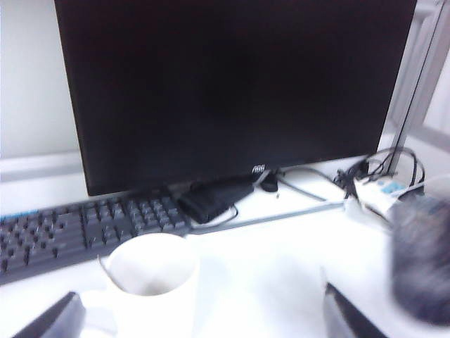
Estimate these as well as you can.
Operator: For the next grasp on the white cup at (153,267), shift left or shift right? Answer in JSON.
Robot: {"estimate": "left"}
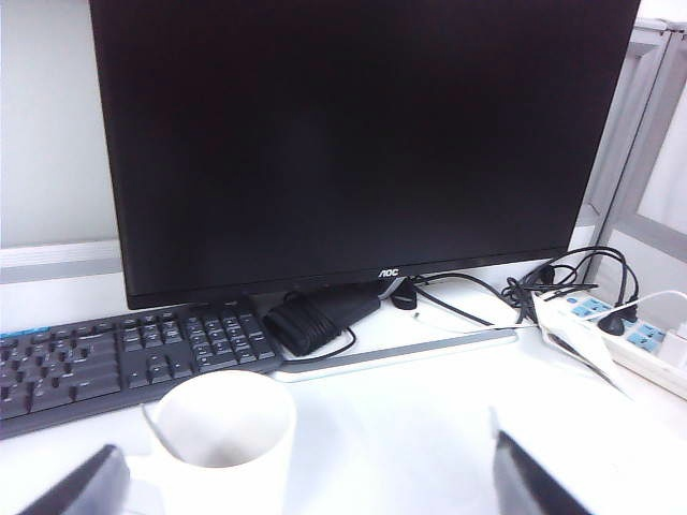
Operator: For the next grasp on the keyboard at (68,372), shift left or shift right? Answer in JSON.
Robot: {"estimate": "left"}
